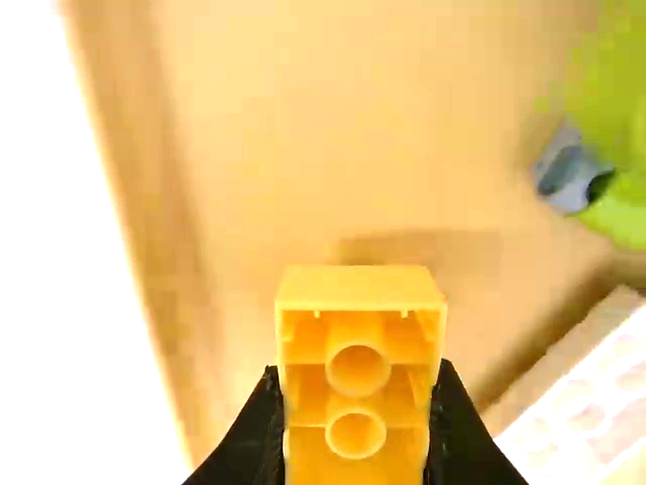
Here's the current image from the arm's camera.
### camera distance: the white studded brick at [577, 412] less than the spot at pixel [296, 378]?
No.

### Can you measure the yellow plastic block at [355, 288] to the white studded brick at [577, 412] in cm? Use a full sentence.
The direct distance between the yellow plastic block at [355, 288] and the white studded brick at [577, 412] works out to 7.5 centimeters.

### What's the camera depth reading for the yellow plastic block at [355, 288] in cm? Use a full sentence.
The camera is separated from the yellow plastic block at [355, 288] by 8.5 centimeters.

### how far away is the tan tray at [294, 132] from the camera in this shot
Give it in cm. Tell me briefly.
The tan tray at [294, 132] sits 9.6 centimeters from the camera.

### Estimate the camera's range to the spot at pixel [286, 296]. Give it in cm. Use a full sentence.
The picture puts the spot at pixel [286, 296] at a depth of 8.0 centimeters.

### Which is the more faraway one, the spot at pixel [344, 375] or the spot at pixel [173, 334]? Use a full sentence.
Between the spot at pixel [344, 375] and the spot at pixel [173, 334], the one lying at greater depth is the spot at pixel [173, 334].

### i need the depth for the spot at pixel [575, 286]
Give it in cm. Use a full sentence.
The spot at pixel [575, 286] lies at roughly 10.7 centimeters from the camera.

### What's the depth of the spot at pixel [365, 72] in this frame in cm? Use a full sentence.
The spot at pixel [365, 72] appears at a camera distance of 9.1 centimeters.

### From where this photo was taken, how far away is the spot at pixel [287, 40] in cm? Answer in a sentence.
The distance from the camera to the spot at pixel [287, 40] comes out to 9.0 centimeters.

